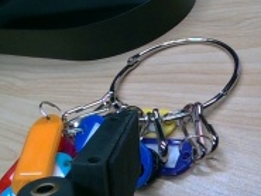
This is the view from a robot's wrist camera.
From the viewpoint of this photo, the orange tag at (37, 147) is 7 inches away.
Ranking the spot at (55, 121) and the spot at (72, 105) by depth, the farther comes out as the spot at (72, 105).
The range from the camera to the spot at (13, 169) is 7 inches.
